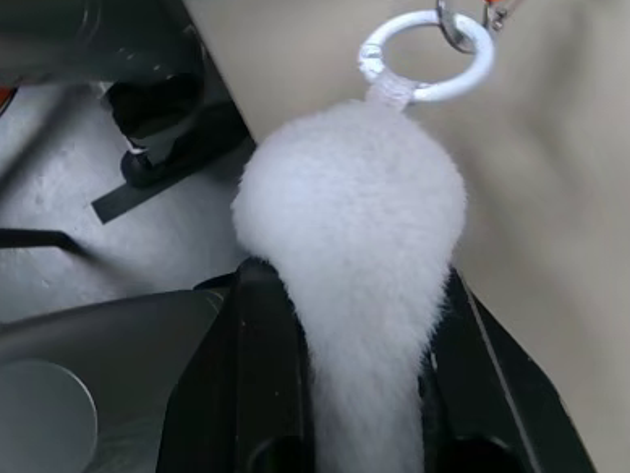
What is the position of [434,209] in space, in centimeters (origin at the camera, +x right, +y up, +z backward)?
(1.5, 0.3, -7.9)

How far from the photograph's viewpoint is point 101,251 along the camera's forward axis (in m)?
0.95

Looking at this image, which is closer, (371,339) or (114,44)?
(371,339)

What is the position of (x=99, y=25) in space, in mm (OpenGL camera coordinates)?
(-148, 145, -419)

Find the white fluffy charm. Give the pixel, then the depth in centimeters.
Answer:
(361, 219), 7.5 centimeters

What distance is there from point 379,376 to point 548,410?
0.055ft

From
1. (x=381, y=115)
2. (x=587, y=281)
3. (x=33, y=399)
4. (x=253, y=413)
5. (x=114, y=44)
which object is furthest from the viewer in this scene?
(x=114, y=44)

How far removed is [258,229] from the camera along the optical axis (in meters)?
0.08

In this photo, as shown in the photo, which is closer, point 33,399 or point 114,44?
point 33,399

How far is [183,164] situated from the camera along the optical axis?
88.7cm

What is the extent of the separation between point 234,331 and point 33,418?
0.23 meters

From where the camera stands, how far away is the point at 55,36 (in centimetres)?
38.9

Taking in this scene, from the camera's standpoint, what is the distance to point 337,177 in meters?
0.08

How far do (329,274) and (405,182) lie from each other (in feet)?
0.05

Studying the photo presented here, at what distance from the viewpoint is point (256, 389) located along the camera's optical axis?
0.06 metres

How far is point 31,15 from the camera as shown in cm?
35.7

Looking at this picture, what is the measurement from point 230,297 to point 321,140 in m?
0.02

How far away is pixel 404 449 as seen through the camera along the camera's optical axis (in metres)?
0.07
